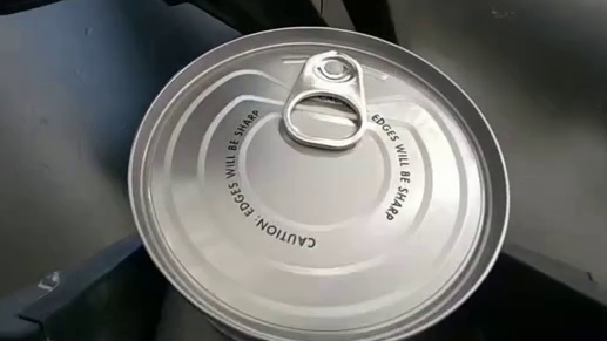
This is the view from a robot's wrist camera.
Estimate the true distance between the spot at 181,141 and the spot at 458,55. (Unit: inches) 5 inches.
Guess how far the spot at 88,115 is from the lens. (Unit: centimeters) 13 centimeters.
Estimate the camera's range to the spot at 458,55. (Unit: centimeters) 16 centimeters.
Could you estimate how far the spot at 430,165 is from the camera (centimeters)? 9 centimeters.
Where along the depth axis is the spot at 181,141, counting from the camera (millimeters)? 89 millimeters.
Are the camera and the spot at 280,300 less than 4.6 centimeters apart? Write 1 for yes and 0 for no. 0
